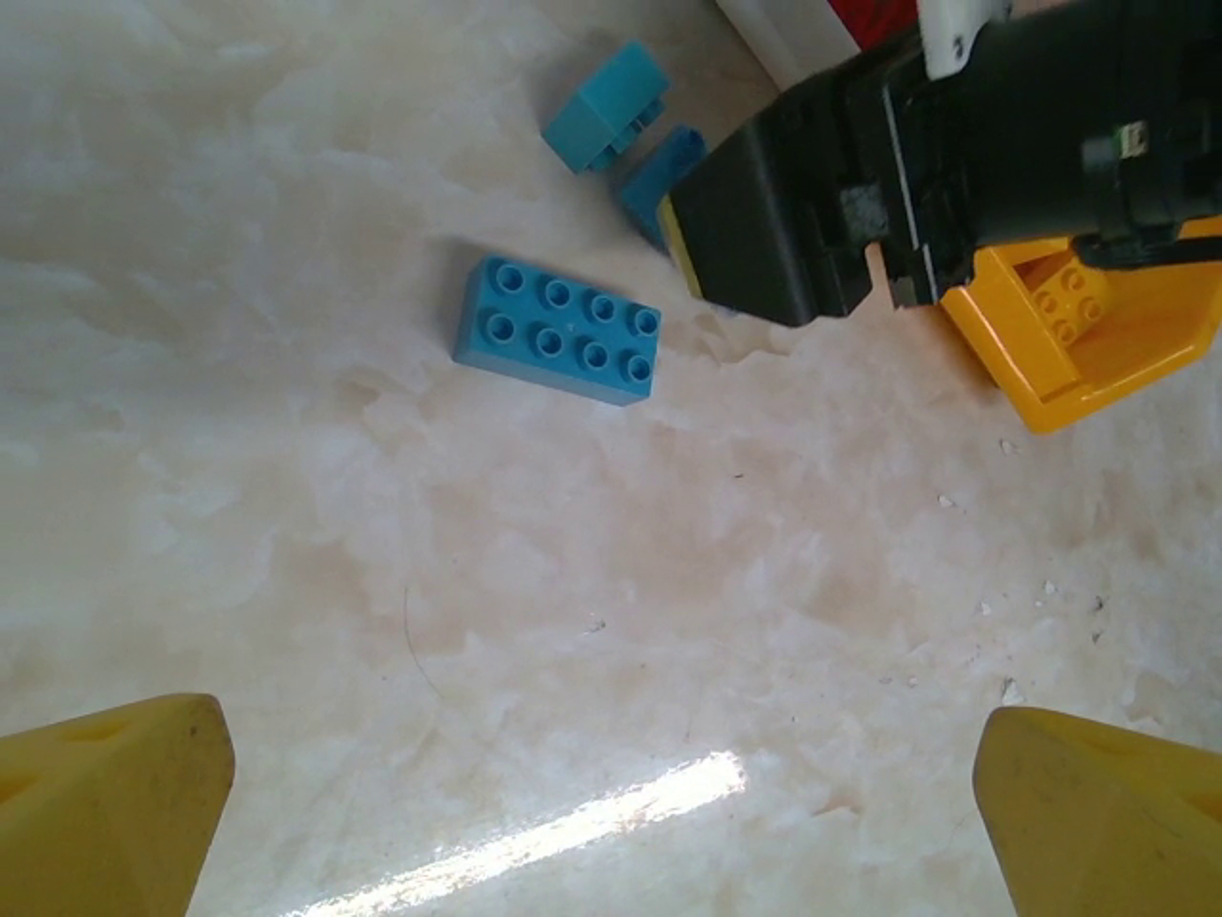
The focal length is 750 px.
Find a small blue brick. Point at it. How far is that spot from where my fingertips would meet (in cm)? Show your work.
Where the fingertips would meet: pixel (604, 739), depth: about 9.4 cm
Small blue brick: pixel (537, 325), depth: about 23.7 cm
Forward = object depth - fingertip depth = 23.7 - 9.4 = 14.3 cm
Right of the fingertips: about -2.0 cm
Down from the fingertips: about -7.8 cm
Total distance = sqrt(forward^2 + right^2 + down^2) = sqrt(14.3^2 + (-2.0)^2 + (-7.8)^2) = 16.4 cm
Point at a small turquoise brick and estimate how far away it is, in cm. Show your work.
Location: (642, 191)
Opposite edges: (638, 228), (681, 126)
Span in pixels = sqrt((681 - 638)^2 + (228 - 126)^2) = 111 px
True span: about 3.7 cm
Distance from the camera = focal length * true span / span in pixels = 750 * 3.7 / 111 = 25.0 cm
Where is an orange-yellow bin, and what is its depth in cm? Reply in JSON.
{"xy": [1072, 335], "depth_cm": 33.8}
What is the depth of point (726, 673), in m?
0.280
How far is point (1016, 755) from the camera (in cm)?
8.7
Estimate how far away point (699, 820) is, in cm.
27.1
